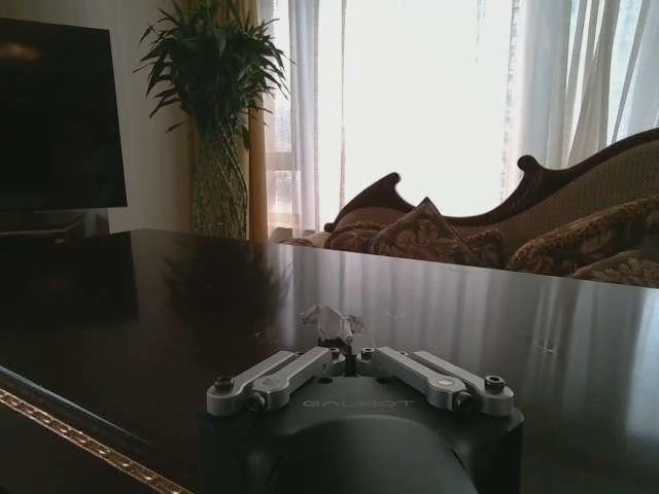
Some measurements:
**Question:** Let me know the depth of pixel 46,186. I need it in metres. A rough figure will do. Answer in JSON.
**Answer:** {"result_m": 2.0}

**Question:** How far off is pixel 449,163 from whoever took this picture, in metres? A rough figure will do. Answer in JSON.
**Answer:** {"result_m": 2.2}

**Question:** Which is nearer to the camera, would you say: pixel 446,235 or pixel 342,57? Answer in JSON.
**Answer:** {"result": "pixel 446,235"}

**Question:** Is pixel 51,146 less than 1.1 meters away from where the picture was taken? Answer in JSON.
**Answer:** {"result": false}

